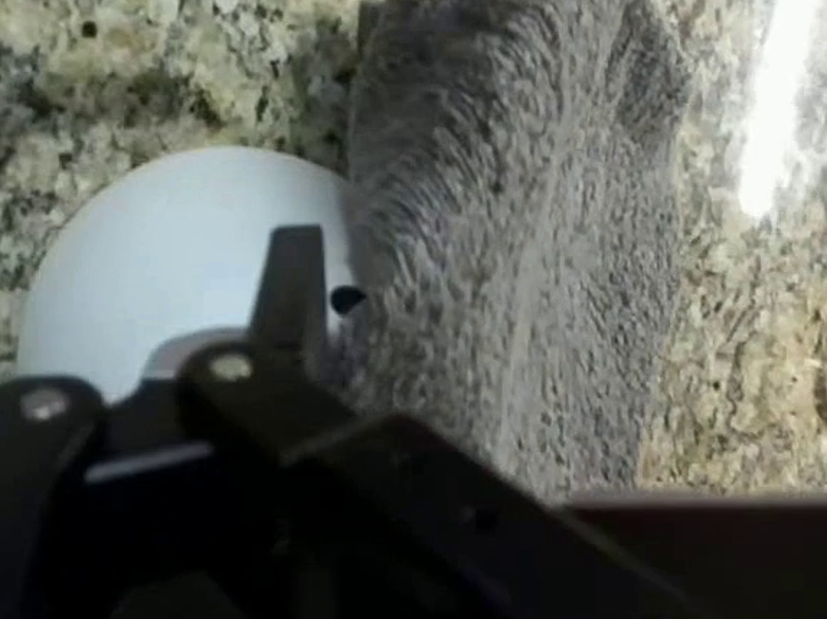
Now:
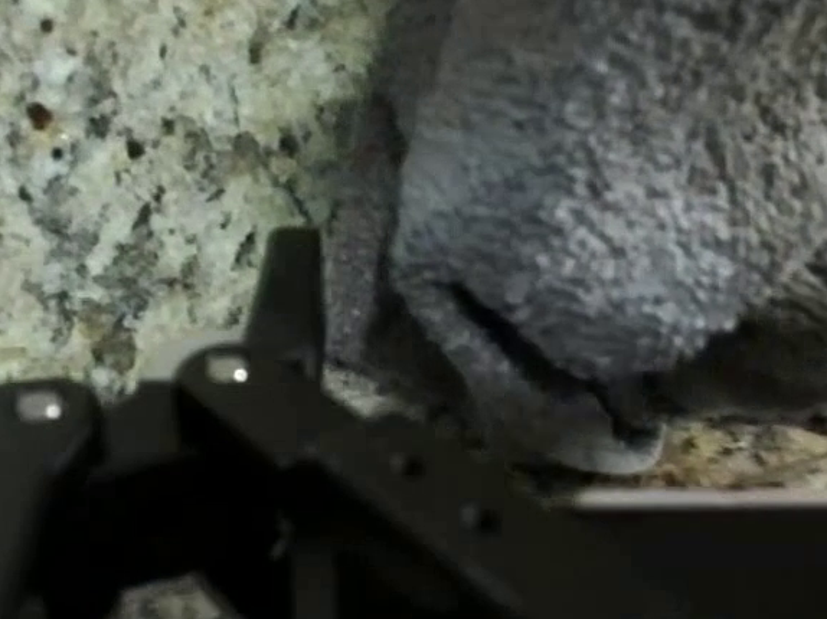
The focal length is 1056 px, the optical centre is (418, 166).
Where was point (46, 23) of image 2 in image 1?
out of view
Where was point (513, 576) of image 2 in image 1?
on the gripper
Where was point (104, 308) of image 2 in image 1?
out of view
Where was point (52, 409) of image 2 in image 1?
on the gripper
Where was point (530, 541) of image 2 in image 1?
on the gripper
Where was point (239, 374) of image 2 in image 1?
on the gripper
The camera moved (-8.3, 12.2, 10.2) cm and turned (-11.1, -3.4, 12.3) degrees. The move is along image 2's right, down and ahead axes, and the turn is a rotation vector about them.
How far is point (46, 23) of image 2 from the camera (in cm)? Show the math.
In image 1: out of view, so can't triangulate
Depth by eye ~ 21.8 cm
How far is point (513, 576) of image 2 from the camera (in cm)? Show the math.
In image 1: it moves with the camera, so can't triangulate
Depth by eye ~ 7.7 cm
